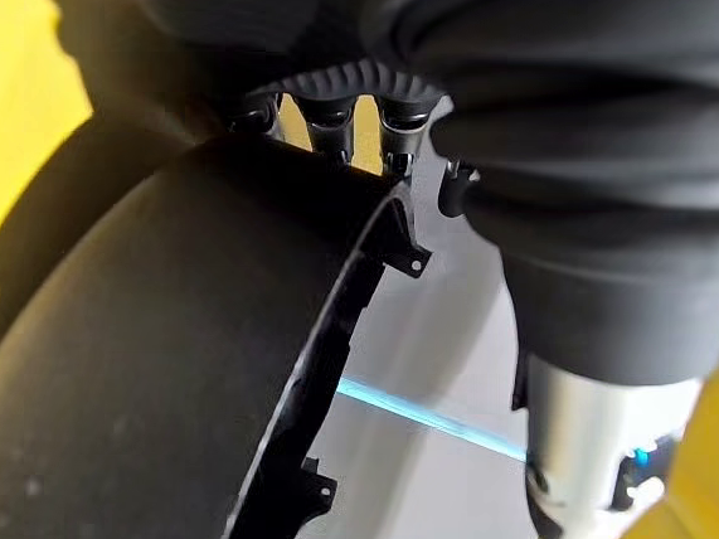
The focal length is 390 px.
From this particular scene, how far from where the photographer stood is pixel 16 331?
0.074 meters

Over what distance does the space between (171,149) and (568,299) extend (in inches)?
4.33

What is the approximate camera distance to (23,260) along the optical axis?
0.086 metres

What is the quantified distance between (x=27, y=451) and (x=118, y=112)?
74mm

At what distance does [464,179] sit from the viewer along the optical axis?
0.161 m

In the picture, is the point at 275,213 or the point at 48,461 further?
the point at 275,213

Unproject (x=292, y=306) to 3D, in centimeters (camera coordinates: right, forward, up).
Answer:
(-1.3, 7.7, -0.7)

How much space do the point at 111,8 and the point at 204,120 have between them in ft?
0.126

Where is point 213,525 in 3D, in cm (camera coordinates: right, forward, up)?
(-2.2, 5.8, -3.9)

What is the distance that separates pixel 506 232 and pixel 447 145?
0.017m

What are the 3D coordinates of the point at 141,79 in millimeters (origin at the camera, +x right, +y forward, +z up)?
(-51, 96, 45)

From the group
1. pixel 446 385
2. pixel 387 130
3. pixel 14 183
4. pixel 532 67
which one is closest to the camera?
pixel 532 67

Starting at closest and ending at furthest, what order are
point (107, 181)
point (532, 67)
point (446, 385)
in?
1. point (532, 67)
2. point (107, 181)
3. point (446, 385)

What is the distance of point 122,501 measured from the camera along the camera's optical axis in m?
0.059

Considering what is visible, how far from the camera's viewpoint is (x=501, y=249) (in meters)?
0.065

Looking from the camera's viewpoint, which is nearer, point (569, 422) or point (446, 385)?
point (569, 422)

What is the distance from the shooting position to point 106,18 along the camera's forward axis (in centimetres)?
8.2

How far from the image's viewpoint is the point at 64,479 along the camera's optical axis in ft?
0.198

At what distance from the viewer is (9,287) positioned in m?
0.085

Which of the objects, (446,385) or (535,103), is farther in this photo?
(446,385)

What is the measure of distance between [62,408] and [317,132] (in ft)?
0.378

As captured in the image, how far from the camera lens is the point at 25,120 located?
7.6 cm
